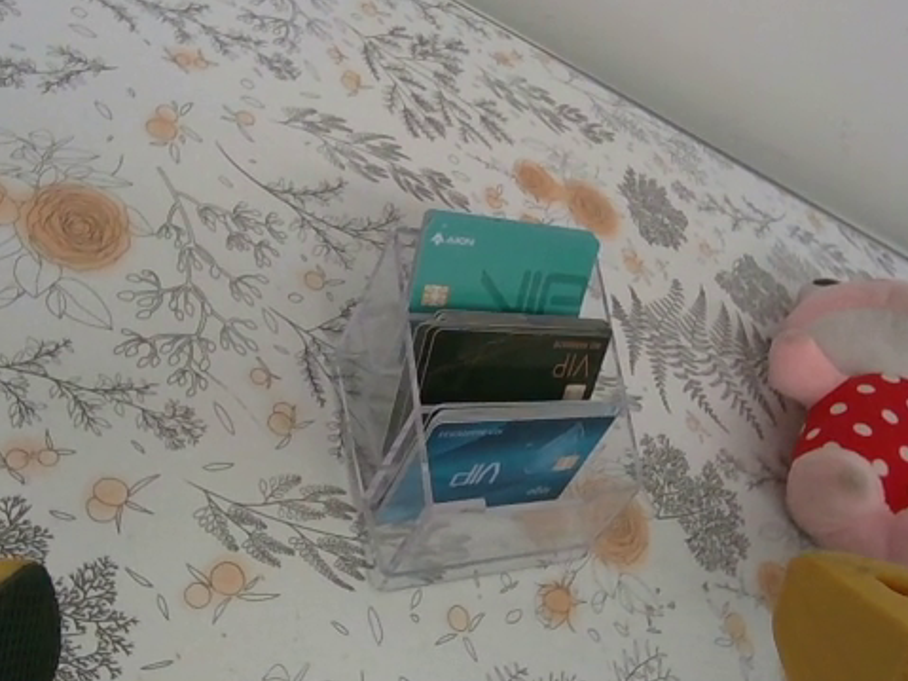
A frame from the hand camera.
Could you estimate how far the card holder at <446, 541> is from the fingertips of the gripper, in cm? 19.8 centimeters.
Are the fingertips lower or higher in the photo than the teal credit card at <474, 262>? Lower.
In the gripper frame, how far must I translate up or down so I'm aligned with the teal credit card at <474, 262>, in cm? Down by 3.2 centimeters.
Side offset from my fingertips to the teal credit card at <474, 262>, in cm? Right by 2.5 centimeters.
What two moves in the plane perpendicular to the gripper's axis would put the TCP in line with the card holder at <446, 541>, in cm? Right by 1.5 centimeters, down by 12.8 centimeters.
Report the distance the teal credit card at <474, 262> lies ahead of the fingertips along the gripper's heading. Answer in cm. 19.7 centimeters.
